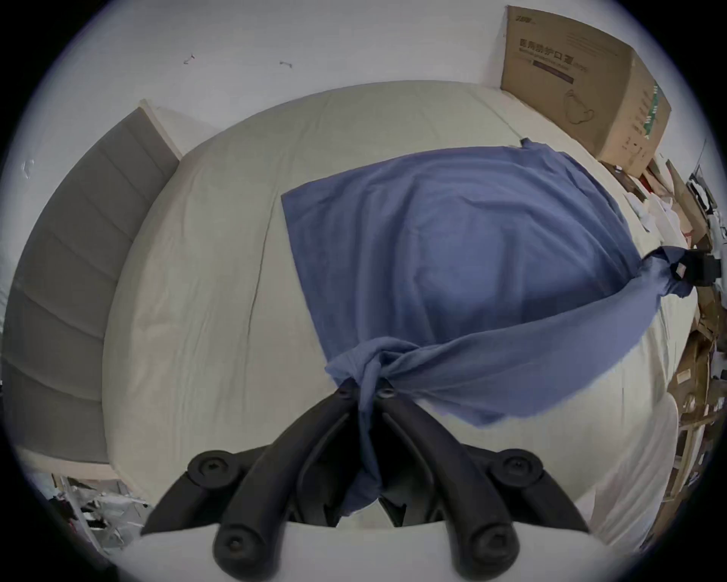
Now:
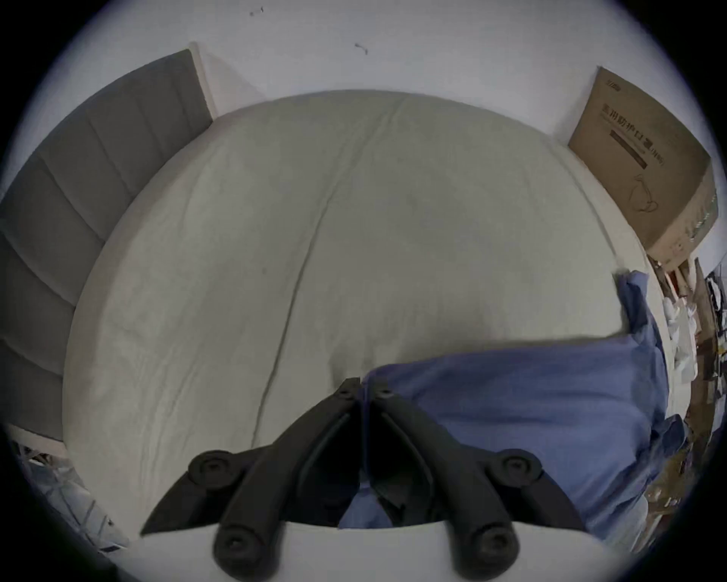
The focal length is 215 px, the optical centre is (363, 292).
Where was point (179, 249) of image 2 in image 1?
[185, 255]
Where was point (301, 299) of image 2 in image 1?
[269, 251]
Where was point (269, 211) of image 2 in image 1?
[241, 211]
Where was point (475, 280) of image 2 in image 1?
[379, 208]
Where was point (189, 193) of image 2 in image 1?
[180, 219]
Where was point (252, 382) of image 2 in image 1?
[246, 307]
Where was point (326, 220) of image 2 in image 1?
[278, 204]
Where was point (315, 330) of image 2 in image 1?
[279, 265]
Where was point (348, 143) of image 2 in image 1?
[287, 148]
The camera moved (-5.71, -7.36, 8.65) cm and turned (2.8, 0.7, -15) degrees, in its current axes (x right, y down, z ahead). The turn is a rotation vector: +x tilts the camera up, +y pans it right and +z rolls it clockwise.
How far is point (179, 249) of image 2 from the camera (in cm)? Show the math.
Same point in image 1: (185, 255)
Lens distortion: too large to triangulate
Depth by eye ~ 19.8 cm
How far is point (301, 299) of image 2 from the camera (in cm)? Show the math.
Same point in image 1: (269, 251)
Lens distortion: too large to triangulate
Depth by eye ~ 16.7 cm
